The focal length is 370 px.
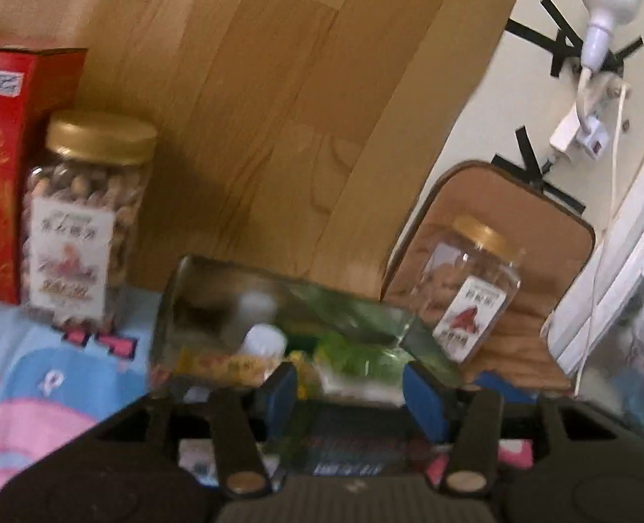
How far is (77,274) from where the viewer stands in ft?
0.709

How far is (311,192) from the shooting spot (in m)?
0.385

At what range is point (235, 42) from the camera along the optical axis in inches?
11.38

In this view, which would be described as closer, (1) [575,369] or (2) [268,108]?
(2) [268,108]

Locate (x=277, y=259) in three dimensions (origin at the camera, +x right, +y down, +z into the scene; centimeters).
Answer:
(-4.9, -0.2, 41.2)

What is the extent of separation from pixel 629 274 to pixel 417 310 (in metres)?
0.454

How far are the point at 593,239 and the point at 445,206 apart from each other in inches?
12.62

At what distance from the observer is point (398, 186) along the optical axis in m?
0.403

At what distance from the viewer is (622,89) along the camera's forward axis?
0.297 metres

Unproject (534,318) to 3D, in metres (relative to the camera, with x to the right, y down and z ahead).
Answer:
(0.360, 0.094, 0.557)

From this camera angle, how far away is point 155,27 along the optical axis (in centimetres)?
26.3

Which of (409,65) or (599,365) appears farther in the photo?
(599,365)

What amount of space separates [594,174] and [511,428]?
55.1 cm

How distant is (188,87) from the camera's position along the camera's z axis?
30.1cm

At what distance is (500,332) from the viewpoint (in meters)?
0.516

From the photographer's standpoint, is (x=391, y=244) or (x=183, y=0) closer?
(x=183, y=0)

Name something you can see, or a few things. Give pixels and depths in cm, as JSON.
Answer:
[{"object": "black box", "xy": [227, 310], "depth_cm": 26.2}]

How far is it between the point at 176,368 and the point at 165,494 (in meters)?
0.110
